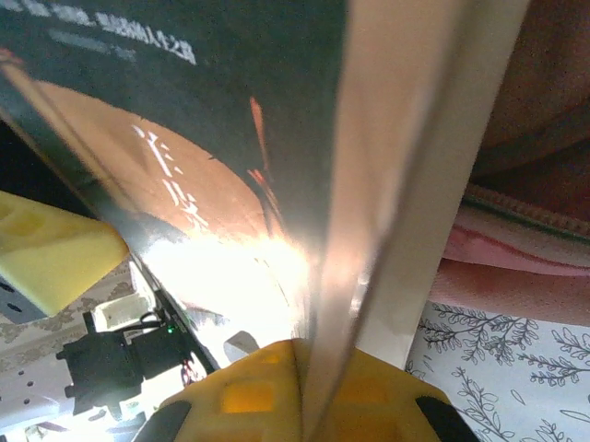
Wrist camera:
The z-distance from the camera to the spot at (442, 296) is 12 cm.
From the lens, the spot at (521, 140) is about 9 cm away.
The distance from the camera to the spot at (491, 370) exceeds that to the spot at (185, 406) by 7 cm.
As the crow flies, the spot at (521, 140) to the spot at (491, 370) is 9 cm.
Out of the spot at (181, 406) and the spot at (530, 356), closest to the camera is the spot at (181, 406).
